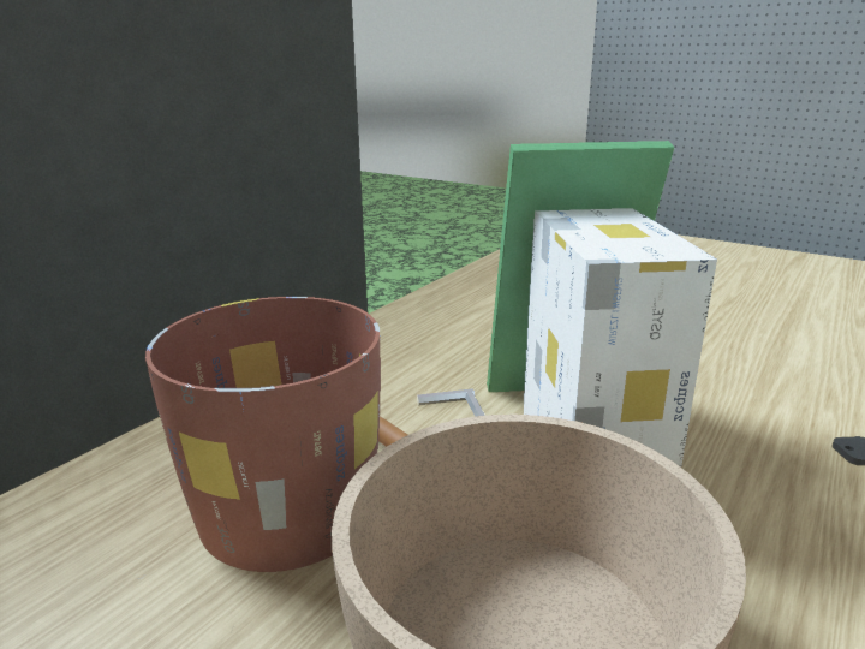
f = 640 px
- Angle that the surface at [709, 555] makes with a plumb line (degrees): 4
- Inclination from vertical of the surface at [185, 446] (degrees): 4
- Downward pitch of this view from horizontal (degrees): 23
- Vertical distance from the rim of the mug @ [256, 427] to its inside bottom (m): 0.079
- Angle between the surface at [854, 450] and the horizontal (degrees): 5
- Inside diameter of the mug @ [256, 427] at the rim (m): 0.083
